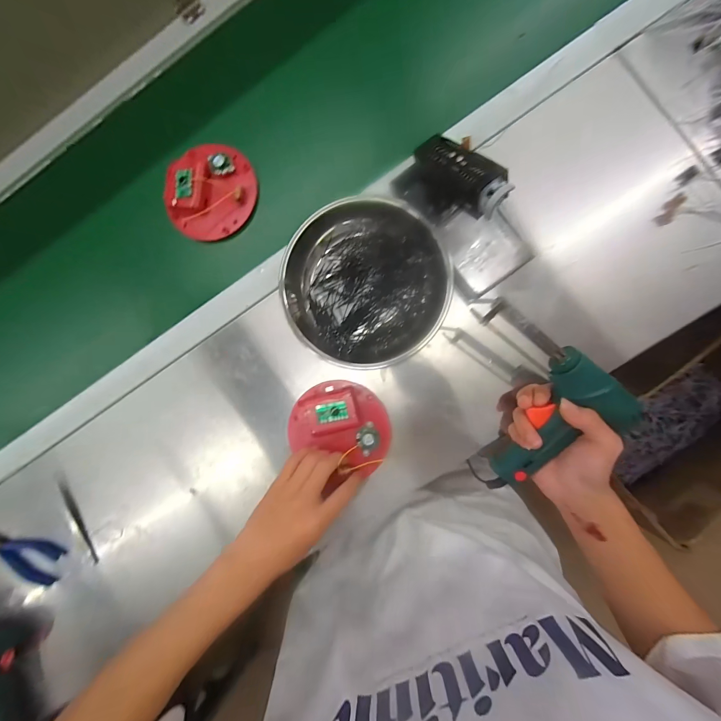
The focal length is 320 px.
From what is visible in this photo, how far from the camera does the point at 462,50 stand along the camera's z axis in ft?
2.580

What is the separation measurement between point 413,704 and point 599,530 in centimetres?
23.1

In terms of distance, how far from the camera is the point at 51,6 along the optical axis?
52.9 cm

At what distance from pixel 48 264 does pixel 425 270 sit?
969 millimetres

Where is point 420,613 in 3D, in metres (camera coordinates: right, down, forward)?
(0.056, 0.235, 0.297)

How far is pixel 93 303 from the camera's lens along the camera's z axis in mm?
1077

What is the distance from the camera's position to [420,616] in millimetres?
294

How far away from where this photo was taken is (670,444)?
88.2cm

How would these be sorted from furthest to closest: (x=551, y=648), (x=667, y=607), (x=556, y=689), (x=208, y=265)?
(x=208, y=265), (x=667, y=607), (x=551, y=648), (x=556, y=689)

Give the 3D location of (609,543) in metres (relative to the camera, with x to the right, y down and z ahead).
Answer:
(0.245, 0.179, 0.314)

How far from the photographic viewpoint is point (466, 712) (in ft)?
0.640

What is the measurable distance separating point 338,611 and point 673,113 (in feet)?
2.243

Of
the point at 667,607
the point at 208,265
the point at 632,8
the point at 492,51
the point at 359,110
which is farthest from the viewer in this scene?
the point at 208,265

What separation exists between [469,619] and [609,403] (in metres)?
0.869

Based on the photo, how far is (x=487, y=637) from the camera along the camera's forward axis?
0.240 meters

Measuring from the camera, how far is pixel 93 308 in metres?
1.084

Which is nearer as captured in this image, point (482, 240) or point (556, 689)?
point (556, 689)

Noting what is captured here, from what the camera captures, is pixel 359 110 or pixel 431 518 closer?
pixel 431 518

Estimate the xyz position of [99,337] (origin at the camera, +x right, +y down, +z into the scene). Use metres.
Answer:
(-0.957, -0.085, 1.172)

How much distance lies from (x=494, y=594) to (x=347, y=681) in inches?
5.50

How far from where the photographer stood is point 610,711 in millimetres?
177

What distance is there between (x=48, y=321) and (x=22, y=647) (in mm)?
914

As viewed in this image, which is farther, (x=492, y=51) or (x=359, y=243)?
(x=492, y=51)
